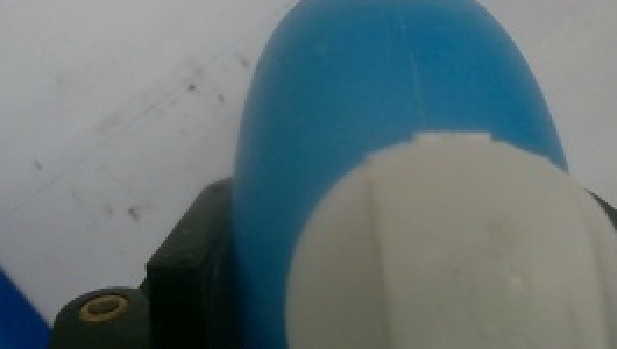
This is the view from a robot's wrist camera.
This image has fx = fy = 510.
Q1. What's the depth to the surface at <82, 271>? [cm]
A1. 28.8 cm

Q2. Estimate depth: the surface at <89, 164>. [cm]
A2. 28.7 cm

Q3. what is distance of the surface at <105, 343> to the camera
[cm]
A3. 6.5 cm

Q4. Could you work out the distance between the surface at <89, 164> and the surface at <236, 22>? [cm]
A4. 11.3 cm

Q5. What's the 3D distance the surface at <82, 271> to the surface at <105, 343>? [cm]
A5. 24.6 cm

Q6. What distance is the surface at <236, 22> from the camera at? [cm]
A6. 28.5 cm

